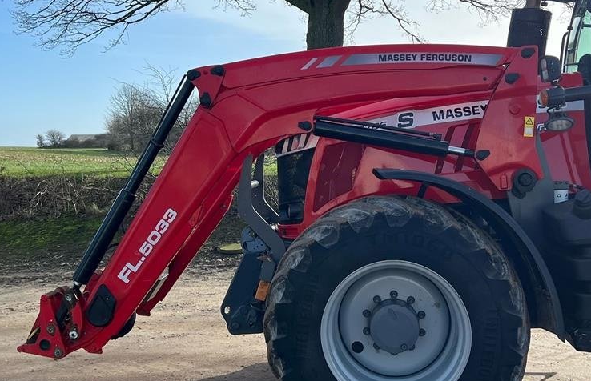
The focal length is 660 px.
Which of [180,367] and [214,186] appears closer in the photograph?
[214,186]

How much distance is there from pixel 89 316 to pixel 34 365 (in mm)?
1421

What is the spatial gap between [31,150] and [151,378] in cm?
2457

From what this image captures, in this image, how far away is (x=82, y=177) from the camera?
12.0 m

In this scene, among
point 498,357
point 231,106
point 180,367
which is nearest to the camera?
point 498,357

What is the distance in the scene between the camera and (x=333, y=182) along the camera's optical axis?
396 centimetres

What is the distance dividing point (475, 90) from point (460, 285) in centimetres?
116

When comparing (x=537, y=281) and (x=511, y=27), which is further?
(x=511, y=27)

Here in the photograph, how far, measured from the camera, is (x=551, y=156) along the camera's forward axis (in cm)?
409

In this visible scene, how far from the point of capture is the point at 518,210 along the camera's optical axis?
146 inches

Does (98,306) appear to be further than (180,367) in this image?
No

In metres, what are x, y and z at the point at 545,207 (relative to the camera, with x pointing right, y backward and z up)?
(1.41, -3.70, -0.10)

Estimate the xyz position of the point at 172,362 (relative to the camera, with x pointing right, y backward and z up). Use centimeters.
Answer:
(-94, -508, -131)

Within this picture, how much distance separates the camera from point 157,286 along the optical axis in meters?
4.45

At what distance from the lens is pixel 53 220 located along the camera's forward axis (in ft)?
36.6

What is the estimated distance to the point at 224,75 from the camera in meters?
3.89

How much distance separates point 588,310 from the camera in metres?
3.55

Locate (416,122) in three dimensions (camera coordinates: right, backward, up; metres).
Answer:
(0.72, -3.86, 0.40)

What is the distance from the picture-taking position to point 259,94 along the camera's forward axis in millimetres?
3853

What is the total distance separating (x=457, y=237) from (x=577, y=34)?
6.55 feet

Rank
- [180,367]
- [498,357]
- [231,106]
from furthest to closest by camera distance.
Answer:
[180,367], [231,106], [498,357]

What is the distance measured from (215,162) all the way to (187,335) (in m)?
2.44

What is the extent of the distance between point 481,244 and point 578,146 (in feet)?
4.08
